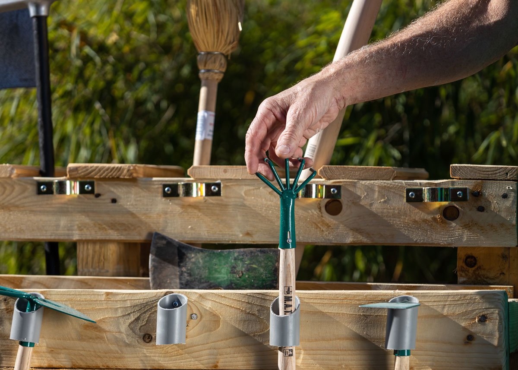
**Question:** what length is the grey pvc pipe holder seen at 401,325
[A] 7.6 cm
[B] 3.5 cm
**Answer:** A

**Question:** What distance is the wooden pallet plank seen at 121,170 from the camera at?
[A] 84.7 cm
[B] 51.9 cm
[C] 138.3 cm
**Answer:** C

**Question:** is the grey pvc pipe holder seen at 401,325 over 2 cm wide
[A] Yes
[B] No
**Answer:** A

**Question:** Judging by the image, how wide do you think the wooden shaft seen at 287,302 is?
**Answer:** 2.1 cm

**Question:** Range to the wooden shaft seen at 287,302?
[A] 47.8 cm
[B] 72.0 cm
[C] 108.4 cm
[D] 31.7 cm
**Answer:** C

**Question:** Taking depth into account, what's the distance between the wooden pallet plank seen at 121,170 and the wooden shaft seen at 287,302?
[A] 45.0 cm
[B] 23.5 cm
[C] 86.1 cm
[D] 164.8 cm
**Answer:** A

